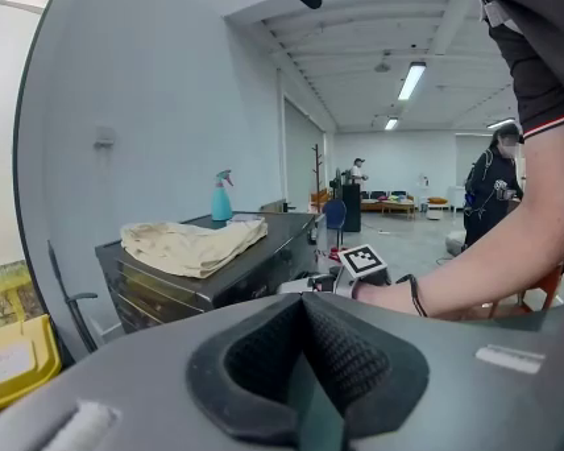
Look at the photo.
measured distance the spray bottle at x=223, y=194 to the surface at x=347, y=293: 0.63 m
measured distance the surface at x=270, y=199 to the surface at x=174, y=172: 1.26 m
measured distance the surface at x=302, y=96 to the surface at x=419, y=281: 3.61 m
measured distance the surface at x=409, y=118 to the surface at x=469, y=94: 1.79 m
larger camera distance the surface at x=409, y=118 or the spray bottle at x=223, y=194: the surface at x=409, y=118
